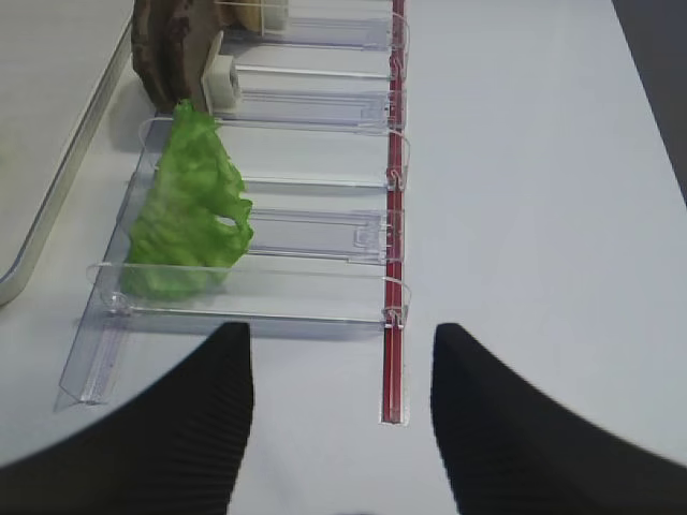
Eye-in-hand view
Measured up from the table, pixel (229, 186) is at 7.6 cm.
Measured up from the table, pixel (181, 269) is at 2.8 cm.
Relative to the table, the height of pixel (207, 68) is 4.9 cm.
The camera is 29.1 cm above the table.
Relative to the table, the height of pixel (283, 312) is 0.0 cm.
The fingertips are 17.5 cm off the table.
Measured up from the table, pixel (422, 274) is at 0.0 cm.
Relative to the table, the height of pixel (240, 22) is 2.6 cm.
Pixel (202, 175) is 7.5 cm above the table.
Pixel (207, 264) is 2.9 cm above the table.
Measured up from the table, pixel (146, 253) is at 3.2 cm.
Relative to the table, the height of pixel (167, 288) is 1.5 cm.
